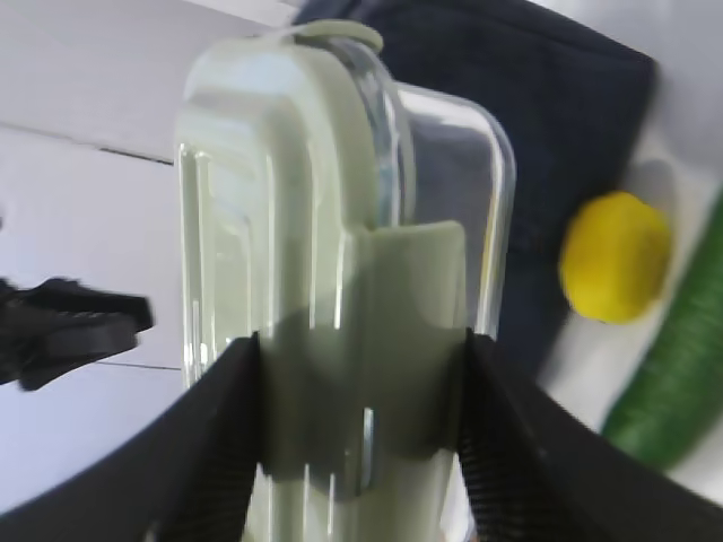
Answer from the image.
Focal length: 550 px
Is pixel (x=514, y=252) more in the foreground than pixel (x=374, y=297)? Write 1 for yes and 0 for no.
0
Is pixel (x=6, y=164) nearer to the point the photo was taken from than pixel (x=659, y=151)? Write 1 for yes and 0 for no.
0
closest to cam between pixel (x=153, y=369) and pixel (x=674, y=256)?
Pixel (x=674, y=256)
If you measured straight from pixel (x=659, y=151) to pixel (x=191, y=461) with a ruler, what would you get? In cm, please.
Approx. 30.9 cm
